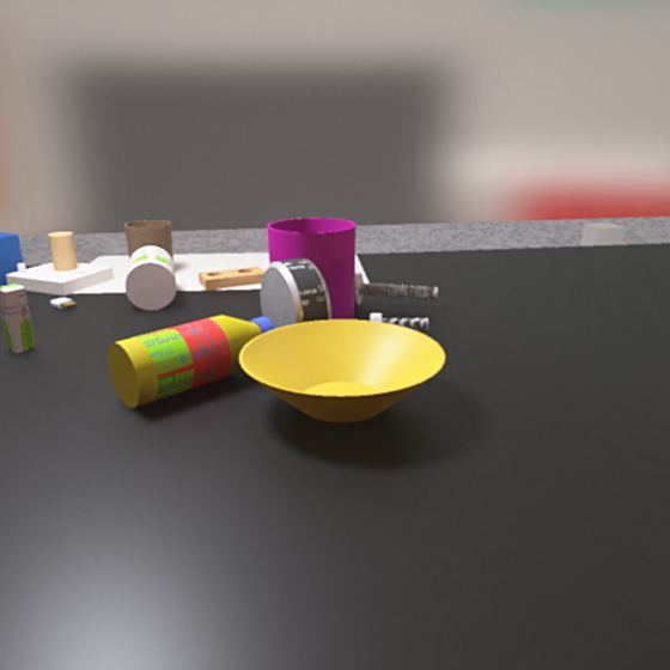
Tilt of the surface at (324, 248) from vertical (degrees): 0
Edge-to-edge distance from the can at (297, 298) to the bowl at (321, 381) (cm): 0.6
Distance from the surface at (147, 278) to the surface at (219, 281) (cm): 11.3
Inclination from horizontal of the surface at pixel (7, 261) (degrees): 90
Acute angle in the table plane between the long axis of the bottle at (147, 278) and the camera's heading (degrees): 15
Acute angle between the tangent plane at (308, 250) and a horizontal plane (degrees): 90
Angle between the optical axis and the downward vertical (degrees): 70
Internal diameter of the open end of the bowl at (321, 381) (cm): 14.9
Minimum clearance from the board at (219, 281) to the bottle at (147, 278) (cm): 3.4
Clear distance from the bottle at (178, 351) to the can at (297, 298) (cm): 1.4
